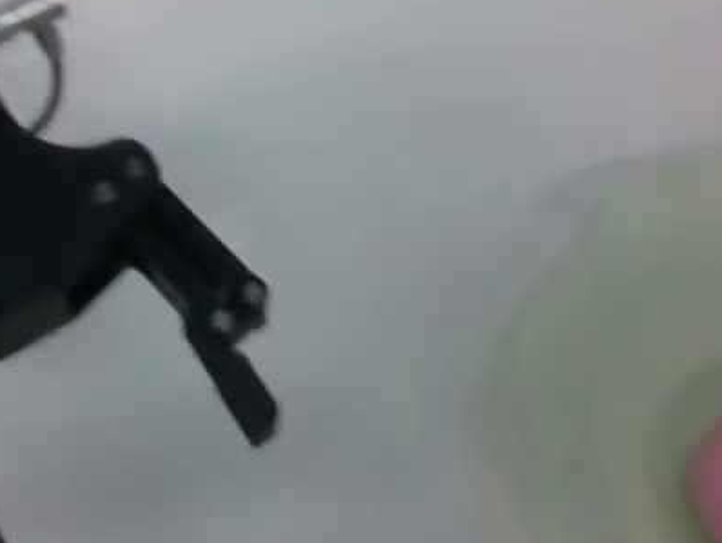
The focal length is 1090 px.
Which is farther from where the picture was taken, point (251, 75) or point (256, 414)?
point (251, 75)

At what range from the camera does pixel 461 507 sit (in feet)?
1.321

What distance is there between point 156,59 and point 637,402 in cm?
26.2

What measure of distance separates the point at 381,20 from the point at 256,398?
315 mm

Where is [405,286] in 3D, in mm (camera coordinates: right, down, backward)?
(18, 6, -451)

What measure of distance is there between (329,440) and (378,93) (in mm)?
172

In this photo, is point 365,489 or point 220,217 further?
point 220,217

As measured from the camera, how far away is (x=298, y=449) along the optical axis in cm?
41.1

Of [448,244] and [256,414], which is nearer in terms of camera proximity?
[256,414]

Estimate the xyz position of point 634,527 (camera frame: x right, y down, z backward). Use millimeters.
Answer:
(97, 92, -400)

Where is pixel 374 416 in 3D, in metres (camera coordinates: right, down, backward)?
(0.005, 0.056, -0.420)

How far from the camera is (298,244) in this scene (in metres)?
0.459

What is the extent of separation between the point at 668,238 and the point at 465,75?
0.136 m

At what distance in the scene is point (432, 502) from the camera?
40.3 cm

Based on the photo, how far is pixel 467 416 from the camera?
422mm

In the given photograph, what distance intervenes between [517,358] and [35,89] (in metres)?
0.251

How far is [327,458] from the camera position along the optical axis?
410mm

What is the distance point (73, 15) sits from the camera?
0.519m

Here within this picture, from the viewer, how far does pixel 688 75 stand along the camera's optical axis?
1.700 ft

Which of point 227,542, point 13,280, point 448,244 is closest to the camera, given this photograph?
point 13,280

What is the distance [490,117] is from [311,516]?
203 millimetres

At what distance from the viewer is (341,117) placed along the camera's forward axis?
0.496 m

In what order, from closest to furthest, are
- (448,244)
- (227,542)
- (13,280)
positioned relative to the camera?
(13,280) → (227,542) → (448,244)
